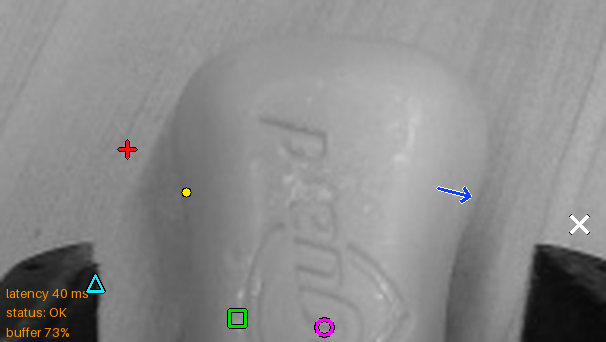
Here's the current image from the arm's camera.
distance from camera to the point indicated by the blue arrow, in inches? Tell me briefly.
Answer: About 4.3 inches.
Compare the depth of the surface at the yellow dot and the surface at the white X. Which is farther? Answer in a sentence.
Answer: The surface at the white X sits farther back.
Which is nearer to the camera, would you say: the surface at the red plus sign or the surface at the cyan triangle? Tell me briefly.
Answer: Going with the surface at the cyan triangle.
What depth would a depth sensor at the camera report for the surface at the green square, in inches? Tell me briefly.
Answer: 3.7 inches, roughly.
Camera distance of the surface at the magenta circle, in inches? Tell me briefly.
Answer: Roughly 3.7 inches from the viewpoint.
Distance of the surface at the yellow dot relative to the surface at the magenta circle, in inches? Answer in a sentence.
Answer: The distance is about 1.2 inches.
